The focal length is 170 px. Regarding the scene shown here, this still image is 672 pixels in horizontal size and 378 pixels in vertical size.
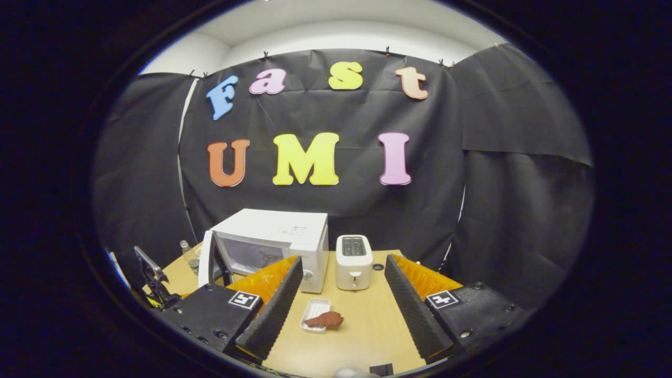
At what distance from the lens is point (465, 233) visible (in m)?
0.706

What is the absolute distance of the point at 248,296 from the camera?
0.219 ft

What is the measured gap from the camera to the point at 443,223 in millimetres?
835

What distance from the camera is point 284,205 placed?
2.941 feet

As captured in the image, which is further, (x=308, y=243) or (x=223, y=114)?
(x=223, y=114)

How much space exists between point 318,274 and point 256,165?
0.696m

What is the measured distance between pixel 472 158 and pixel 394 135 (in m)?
0.455

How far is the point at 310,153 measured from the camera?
0.852 metres

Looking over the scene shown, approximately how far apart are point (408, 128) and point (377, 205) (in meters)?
0.494

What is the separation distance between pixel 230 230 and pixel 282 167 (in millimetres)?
482

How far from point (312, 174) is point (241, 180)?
0.398 metres

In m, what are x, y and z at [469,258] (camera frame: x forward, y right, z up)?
(0.622, 0.700, -0.392)

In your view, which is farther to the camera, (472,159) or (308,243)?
(472,159)

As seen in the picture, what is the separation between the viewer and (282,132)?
829mm

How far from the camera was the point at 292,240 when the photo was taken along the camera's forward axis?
46.6cm

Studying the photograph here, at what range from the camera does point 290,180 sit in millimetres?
873

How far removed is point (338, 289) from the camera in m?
0.533

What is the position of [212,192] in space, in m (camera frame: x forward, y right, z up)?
(0.810, -0.759, 0.004)

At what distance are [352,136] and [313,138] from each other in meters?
0.206

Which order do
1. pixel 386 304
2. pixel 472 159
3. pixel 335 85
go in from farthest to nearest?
pixel 335 85, pixel 472 159, pixel 386 304

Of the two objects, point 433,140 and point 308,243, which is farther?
point 433,140

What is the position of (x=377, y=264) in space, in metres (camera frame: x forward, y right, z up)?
(0.675, 0.178, -0.361)

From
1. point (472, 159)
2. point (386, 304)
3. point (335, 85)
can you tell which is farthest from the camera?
point (335, 85)
